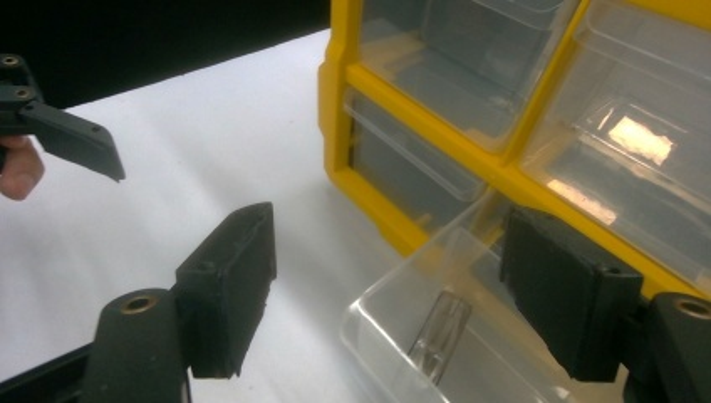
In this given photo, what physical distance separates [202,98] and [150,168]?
4.36 inches

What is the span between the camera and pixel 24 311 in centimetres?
24.0

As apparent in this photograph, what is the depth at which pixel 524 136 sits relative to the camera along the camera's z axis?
17.5cm

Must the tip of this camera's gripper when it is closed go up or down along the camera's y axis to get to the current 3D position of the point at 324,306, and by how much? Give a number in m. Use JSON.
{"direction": "down", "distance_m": 0.068}

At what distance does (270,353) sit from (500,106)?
0.200 meters

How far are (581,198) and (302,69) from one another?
0.362 m

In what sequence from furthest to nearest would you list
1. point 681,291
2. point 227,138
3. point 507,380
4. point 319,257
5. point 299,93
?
1. point 299,93
2. point 227,138
3. point 319,257
4. point 507,380
5. point 681,291

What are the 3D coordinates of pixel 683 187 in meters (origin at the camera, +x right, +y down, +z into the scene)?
(0.126, -0.005, 0.139)

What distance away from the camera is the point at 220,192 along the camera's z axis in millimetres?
317

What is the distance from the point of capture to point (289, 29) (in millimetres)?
485

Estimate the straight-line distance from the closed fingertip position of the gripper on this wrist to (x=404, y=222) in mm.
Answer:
170

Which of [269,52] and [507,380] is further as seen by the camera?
[269,52]

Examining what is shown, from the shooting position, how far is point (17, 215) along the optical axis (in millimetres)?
286

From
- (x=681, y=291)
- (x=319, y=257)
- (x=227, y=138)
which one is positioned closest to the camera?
(x=681, y=291)

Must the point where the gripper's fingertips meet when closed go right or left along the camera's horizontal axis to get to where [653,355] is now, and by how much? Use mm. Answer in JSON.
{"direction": "right", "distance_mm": 38}

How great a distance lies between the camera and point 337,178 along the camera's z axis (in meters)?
0.308

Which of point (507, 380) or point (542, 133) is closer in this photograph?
point (542, 133)

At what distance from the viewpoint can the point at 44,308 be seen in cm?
24.2

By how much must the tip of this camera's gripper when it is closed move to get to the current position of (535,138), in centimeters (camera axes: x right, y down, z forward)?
(7.8, -3.7, 6.2)

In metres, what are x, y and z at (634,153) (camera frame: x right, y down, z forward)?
(0.114, -0.019, 0.147)

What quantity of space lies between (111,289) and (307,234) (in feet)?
0.470

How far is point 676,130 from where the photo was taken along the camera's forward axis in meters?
0.133

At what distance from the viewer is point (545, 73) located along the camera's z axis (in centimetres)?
15.1

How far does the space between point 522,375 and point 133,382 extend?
9.96 inches

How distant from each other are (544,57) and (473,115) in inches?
1.81

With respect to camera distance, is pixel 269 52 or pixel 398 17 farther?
pixel 269 52

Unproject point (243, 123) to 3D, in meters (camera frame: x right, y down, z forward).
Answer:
(-0.115, -0.081, 0.377)
